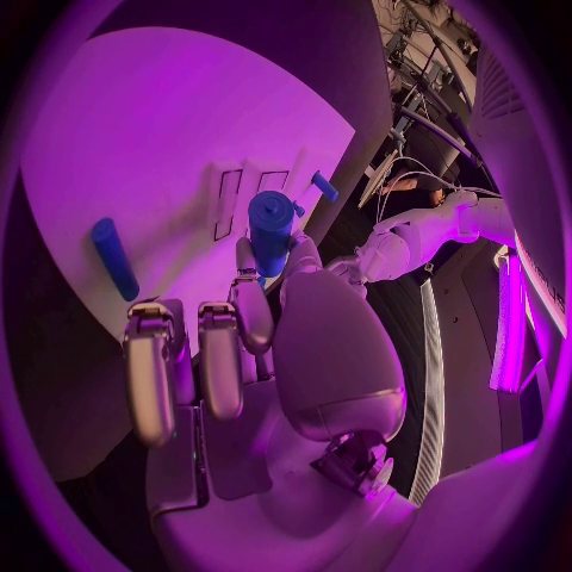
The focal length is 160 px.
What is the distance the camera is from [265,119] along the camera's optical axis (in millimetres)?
103

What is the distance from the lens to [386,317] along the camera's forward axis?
1.459 m

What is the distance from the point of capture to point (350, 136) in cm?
23.9

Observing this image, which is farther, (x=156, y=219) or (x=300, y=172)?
(x=300, y=172)

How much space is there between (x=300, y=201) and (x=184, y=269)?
8.10 inches

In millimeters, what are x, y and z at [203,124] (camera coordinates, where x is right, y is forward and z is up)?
(-48, 72, 79)

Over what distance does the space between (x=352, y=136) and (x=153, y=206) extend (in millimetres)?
333

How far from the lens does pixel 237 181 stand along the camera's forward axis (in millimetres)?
112

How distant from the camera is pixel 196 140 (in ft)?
0.249

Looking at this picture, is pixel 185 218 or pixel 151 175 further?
pixel 185 218

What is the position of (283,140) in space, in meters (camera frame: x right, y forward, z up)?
(0.001, 0.133, 0.115)

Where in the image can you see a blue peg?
(269, 230)

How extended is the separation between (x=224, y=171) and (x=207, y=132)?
0.081ft

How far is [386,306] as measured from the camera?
1536 millimetres

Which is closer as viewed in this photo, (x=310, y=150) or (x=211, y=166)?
(x=211, y=166)

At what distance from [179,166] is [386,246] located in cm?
36.3

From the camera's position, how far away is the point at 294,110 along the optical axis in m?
0.115

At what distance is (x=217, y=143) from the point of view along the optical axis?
89 mm
